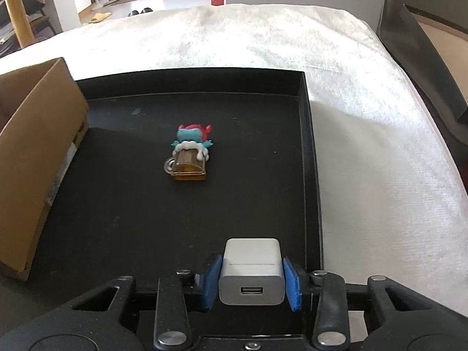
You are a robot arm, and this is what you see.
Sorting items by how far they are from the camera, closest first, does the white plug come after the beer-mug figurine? no
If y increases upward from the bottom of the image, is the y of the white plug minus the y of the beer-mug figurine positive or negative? negative
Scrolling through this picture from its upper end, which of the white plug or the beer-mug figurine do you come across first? the beer-mug figurine
